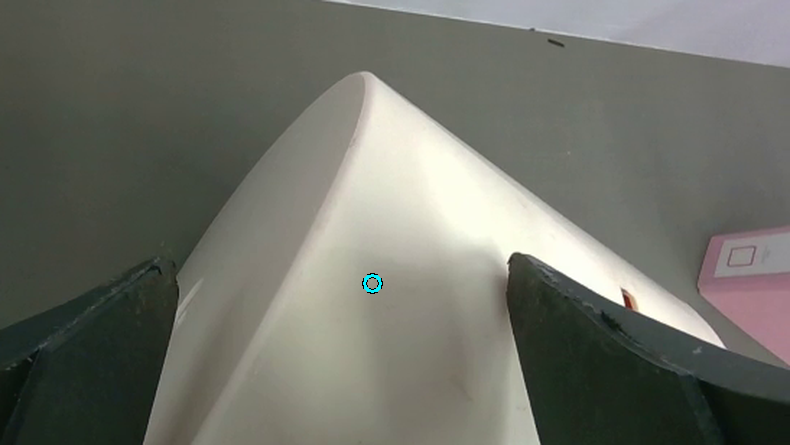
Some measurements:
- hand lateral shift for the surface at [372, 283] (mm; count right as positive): 8
